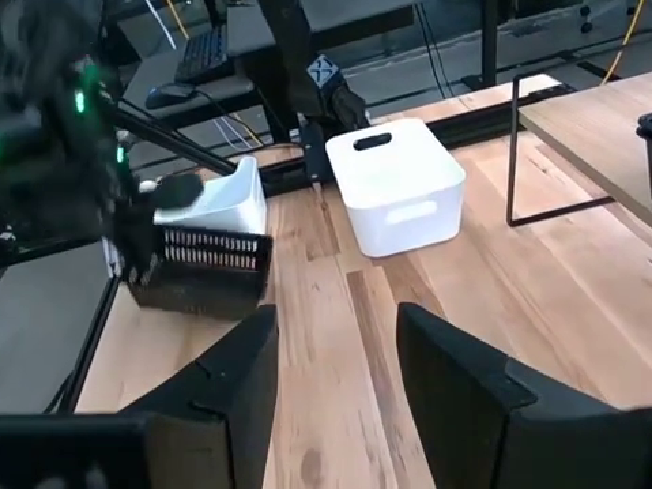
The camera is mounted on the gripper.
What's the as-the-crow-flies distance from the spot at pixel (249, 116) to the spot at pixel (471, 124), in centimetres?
57.6

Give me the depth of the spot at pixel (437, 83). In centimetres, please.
317.7

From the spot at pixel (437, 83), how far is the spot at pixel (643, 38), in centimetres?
130.3

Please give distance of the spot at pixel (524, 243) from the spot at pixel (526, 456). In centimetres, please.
51.1

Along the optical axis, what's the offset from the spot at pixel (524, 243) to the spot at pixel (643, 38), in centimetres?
245.6

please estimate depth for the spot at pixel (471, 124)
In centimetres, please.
75.4

